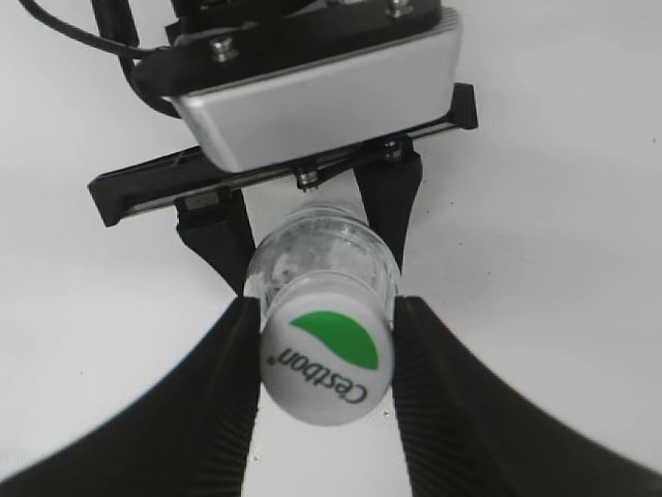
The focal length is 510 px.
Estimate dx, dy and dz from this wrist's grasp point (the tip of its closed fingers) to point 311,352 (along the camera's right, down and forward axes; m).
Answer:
(-0.004, 0.001, -0.010)

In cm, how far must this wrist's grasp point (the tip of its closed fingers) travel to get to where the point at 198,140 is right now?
6.1

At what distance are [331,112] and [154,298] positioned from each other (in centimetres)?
20.3

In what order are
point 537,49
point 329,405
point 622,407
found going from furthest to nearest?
point 622,407
point 537,49
point 329,405

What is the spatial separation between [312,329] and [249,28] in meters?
0.078

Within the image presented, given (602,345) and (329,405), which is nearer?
(329,405)

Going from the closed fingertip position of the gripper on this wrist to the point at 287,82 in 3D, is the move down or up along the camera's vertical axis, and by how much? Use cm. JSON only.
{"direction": "up", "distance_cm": 6.1}

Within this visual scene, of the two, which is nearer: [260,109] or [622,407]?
[260,109]

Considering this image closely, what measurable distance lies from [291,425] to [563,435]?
0.857 ft

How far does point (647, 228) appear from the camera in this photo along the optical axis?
30.9 centimetres

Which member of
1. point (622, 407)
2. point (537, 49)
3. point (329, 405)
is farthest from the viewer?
point (622, 407)

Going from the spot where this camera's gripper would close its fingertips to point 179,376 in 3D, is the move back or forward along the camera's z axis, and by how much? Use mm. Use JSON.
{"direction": "back", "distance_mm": 36}

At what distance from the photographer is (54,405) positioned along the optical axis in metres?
0.294

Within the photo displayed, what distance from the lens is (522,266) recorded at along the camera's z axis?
1.005ft

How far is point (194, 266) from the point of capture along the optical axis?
0.290 m

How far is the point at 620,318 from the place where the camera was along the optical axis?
315 millimetres

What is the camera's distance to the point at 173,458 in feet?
0.206

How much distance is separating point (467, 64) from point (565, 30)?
59 mm

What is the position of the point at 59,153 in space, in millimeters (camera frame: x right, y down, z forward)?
(-148, -41, 277)

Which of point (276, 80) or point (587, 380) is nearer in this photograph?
point (276, 80)

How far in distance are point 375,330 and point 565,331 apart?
245 millimetres

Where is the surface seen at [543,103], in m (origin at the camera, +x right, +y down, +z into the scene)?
(0.121, -0.073, 0.294)

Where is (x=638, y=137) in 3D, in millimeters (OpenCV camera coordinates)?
(180, -54, 301)

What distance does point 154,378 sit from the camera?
297 mm

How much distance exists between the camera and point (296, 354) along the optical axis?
111 millimetres

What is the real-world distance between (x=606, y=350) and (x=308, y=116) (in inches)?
10.93

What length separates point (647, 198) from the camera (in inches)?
12.08
